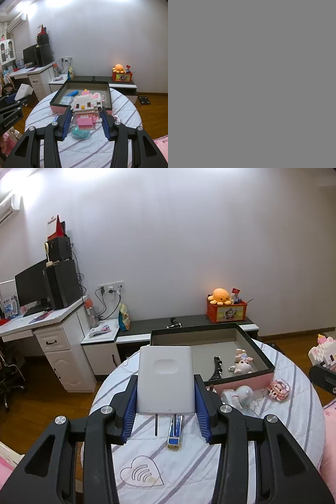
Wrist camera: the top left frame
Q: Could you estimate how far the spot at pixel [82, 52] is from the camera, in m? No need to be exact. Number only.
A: 1.33
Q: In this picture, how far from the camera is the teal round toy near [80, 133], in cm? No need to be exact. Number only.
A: 23
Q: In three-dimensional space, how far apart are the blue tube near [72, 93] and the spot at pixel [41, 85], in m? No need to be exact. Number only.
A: 0.96
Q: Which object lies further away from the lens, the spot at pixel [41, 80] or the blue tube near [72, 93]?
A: spot at pixel [41, 80]
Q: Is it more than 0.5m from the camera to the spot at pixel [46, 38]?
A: yes
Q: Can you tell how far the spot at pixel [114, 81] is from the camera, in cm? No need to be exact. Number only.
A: 126
